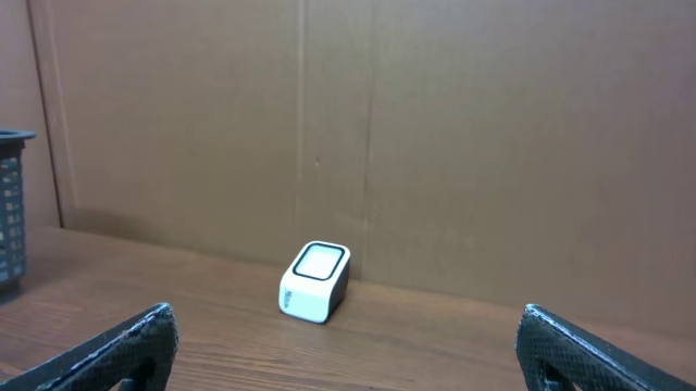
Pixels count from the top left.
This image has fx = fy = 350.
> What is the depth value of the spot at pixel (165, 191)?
832 mm.
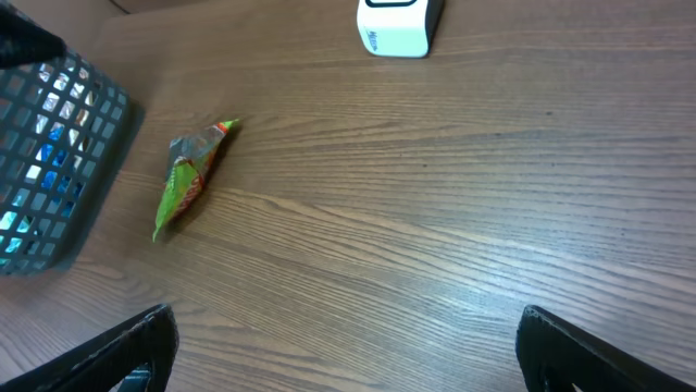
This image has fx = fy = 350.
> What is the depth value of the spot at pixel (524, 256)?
329 mm.
